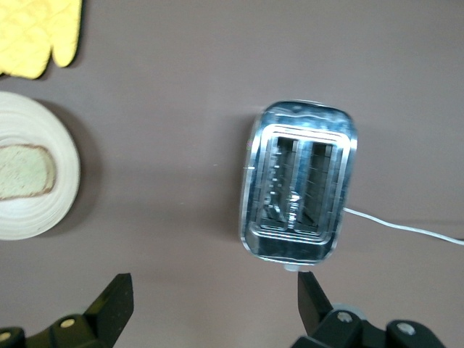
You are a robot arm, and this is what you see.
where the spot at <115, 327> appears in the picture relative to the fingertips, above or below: below
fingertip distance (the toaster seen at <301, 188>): 0.28 m
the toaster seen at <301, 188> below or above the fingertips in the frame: above
